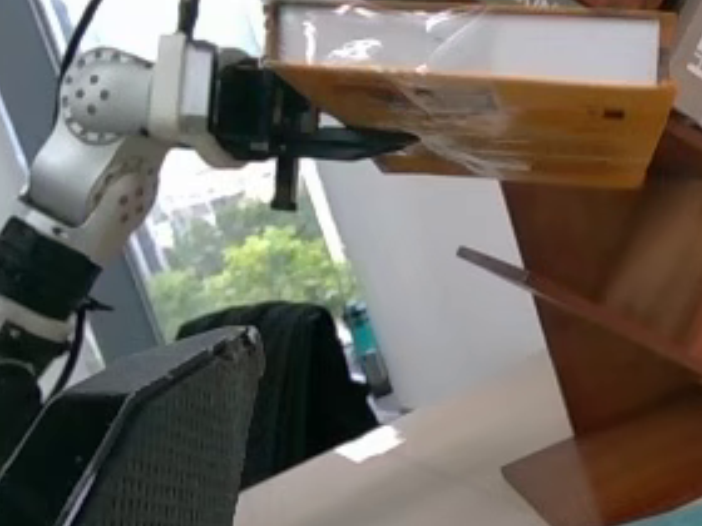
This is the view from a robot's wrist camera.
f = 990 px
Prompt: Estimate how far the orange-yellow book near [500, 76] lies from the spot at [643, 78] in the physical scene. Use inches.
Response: Roughly 2.2 in.

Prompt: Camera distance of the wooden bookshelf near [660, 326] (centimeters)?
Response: 57.7 cm, roughly.

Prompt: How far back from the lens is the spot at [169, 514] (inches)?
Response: 3.2 in.

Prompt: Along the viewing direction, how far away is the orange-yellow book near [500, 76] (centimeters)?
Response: Approximately 38.0 cm.

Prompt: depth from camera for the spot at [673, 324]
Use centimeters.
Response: 56.8 cm.

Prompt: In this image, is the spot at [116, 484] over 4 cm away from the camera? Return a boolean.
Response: true

